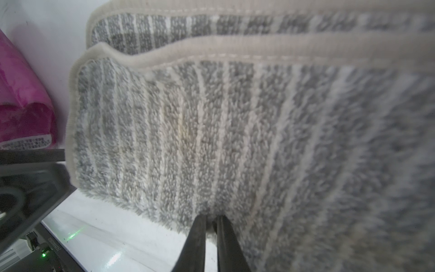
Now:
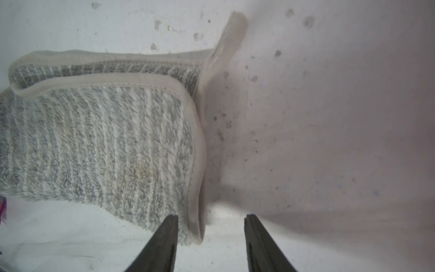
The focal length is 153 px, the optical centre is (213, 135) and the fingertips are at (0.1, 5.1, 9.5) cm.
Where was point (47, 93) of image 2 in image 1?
[174, 66]
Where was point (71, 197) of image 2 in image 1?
[174, 226]
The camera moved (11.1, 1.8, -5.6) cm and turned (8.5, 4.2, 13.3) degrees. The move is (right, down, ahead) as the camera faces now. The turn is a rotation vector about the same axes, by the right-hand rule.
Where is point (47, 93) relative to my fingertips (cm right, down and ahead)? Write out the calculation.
In image 1: (174, 66)
Lens distortion: small
Corrected for the turn = (174, 66) rotated by (-8.5, -4.2, -13.3) degrees = (152, 102)
Shift in x = 152 - 47 = 105 px
Pixels from centre = 152 - 213 = -61 px
Depth = (focal length * move right - pixels from centre * move ahead) / shift = (153 * 11.1 - (-61) * (-5.6)) / 105 = (1698.3 - 341.6) / 105 = 1356.7 / 105 = 12.9 cm
Right of the camera ~ -14.1 cm
Down from the camera ~ -3.4 cm
Offset = (right, down, depth) - fingertips = (-14.1, -3.4, 12.9) - (0.1, 5.1, 9.5) = (-14.2, -8.5, 3.4) cm
Is that point where the fingertips would close? no
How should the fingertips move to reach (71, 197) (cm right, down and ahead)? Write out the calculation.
In image 1: (174, 226)
Lens distortion: small
Corrected for the turn = (174, 226) rotated by (-8.5, -4.2, -13.3) degrees = (185, 271)
Shift in x = 185 - 71 = 114 px
Pixels from centre = 185 - 213 = -28 px
Depth = (focal length * move right - pixels from centre * move ahead) / shift = (153 * 11.1 - (-28) * (-5.6)) / 114 = (1698.3 - 156.8) / 114 = 1541.5 / 114 = 13.5 cm
Right of the camera ~ -12.6 cm
Down from the camera ~ 5.1 cm
Offset = (right, down, depth) - fingertips = (-12.6, 5.1, 13.5) - (0.1, 5.1, 9.5) = (-12.7, 0.0, 4.0) cm
Is that point where the fingertips would close? no
